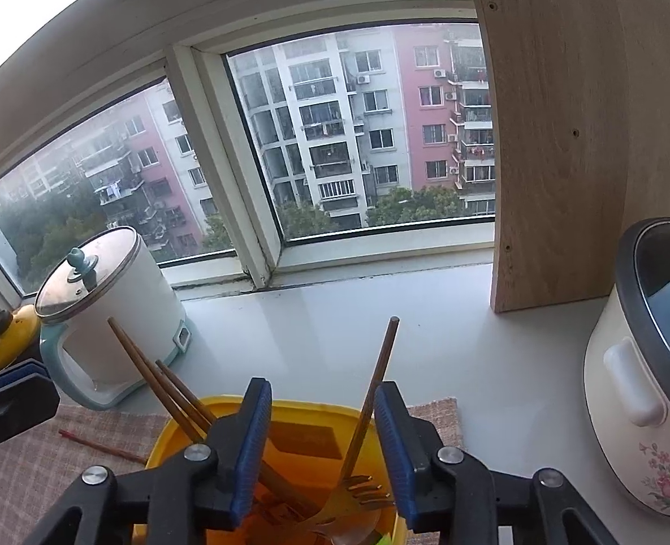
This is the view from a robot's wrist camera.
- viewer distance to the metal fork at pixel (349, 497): 7 in
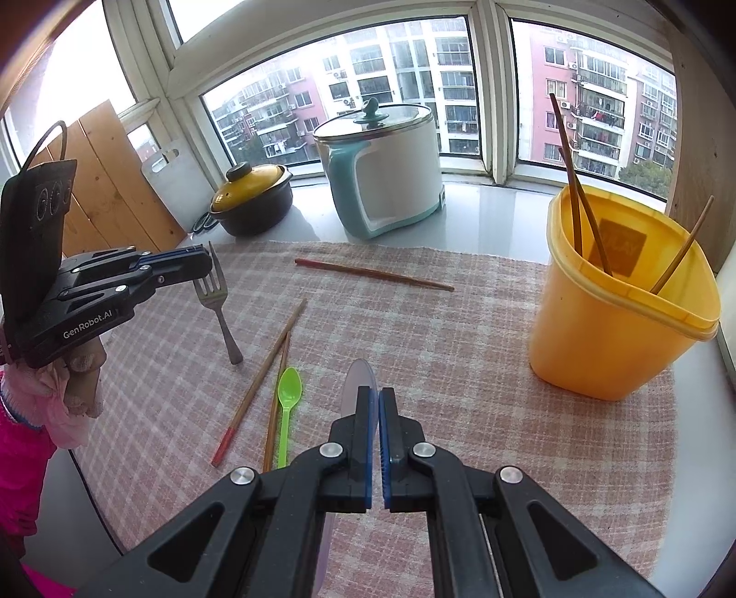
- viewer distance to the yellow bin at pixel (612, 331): 5 in
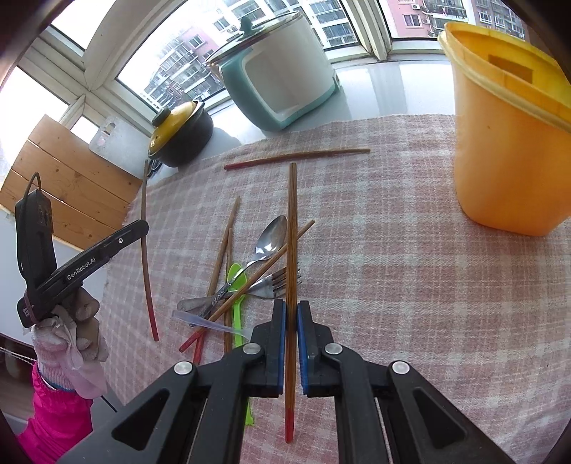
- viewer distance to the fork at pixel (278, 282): 8 in
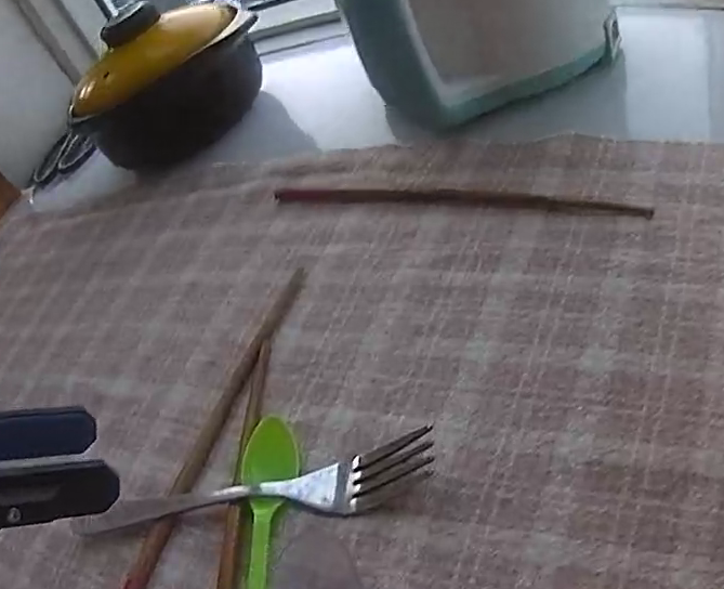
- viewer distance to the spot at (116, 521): 11 in
